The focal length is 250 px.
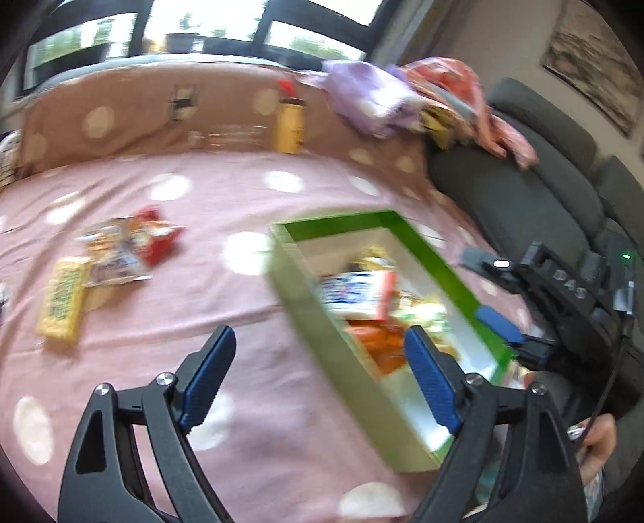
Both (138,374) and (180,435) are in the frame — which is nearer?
(180,435)

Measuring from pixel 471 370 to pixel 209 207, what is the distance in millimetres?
439

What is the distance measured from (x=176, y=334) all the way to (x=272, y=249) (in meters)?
0.131

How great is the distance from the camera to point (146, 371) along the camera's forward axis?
16.3 centimetres

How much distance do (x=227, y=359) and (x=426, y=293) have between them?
0.305 m

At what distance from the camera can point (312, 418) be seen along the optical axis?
18.7 cm

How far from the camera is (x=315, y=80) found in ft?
1.689

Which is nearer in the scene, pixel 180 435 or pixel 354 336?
pixel 180 435

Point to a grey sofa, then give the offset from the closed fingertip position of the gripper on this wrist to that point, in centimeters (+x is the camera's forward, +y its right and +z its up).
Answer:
(523,193), offset (46.3, 67.0, 26.6)

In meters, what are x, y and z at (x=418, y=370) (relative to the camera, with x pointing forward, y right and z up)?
(0.096, 0.042, -0.047)

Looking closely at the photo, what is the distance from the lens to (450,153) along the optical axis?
2.465 ft

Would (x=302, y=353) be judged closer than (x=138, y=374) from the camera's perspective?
No

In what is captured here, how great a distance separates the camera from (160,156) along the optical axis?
0.368 metres

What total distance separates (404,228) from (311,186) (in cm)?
19.6

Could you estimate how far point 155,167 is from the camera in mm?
339

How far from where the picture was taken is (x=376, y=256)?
0.959 feet

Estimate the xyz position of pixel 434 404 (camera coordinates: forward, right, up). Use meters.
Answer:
(0.075, 0.042, -0.053)

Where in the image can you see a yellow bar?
(62, 298)

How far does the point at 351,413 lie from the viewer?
0.197m
